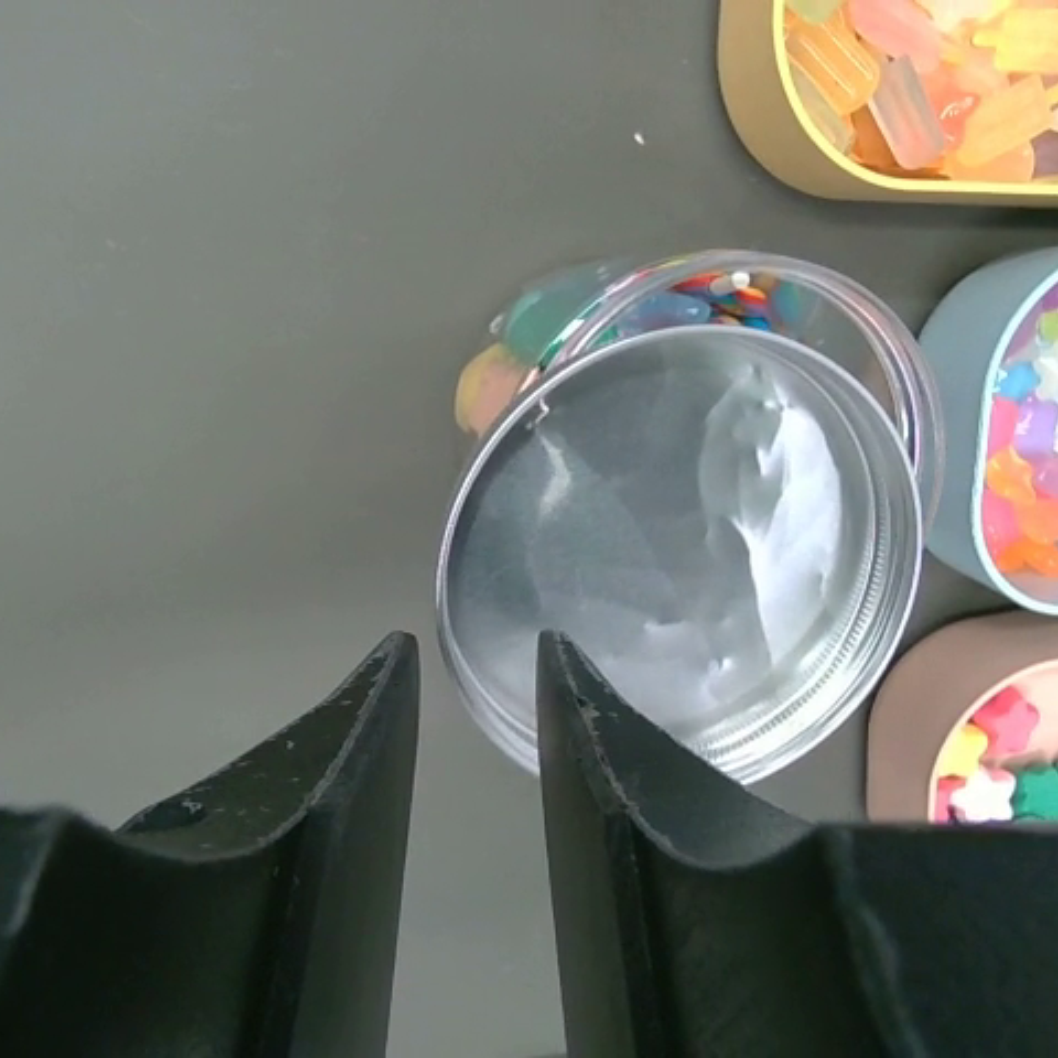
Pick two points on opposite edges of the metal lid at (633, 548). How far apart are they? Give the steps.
True size ≈ 9.4 cm
Endpoints: (443, 540), (917, 561)
Size in the image = √((917 - 443)² + (561 - 540)²) = 474 px
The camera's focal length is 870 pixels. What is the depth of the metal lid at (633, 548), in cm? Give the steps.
Distance from the camera = focal length · true size / size in the image = 870 · 9.4 / 474 = 17.3 cm
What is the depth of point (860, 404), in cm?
16.2
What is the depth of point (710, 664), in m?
0.170
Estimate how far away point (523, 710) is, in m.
0.163
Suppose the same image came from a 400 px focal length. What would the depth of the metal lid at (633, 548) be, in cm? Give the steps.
Distance from the camera = focal length · true size / size in the image = 400 · 9.4 / 474 = 7.9 cm
